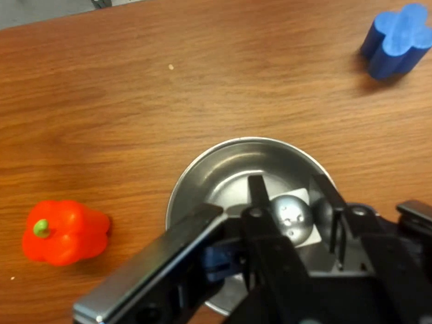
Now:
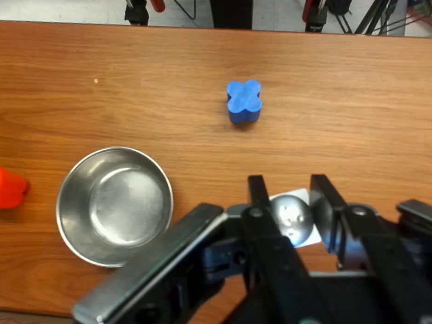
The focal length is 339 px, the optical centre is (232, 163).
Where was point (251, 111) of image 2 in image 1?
[421, 49]
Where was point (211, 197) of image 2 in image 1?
[374, 190]
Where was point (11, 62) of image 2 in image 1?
[59, 68]
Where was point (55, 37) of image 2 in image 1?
[108, 24]
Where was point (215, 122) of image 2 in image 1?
[350, 85]
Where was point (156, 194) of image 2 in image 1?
hidden
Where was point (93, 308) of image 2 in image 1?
on the gripper
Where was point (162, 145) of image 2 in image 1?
[281, 132]
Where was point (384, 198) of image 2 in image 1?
out of view
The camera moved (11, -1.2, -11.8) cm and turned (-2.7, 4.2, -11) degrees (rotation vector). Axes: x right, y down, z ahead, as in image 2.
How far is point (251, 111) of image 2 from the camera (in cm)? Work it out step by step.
Same point in image 1: (421, 49)
Lens distortion: small
With the camera's turn undone = (421, 49) rotated by (2.7, -4.2, 11) degrees = (411, 71)
Parallax in x = 411 − 251 = 160 px
Pixels from centre = 411 − 232 = 179 px
Depth = (focal length × move right − pixels from centre × move ahead) ÷ parallax = (339 × 11 − 179 × (-11.8)) ÷ 160 = (3729 − (-2112.2)) ÷ 160 = 5841.2 ÷ 160 = 36.5 cm
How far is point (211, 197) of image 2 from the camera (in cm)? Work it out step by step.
Same point in image 1: (374, 190)
Lens distortion: small
With the camera's turn undone = (374, 190) rotated by (2.7, -4.2, 11) degrees = (339, 197)
Parallax in x = 339 − 211 = 128 px
Pixels from centre = 339 − 232 = 107 px
Depth = (focal length × move right − pixels from centre × move ahead) ÷ parallax = (339 × 11 − 107 × (-11.8)) ÷ 128 = (3729 − (-1262.6)) ÷ 128 = 4991.6 ÷ 128 = 39.0 cm
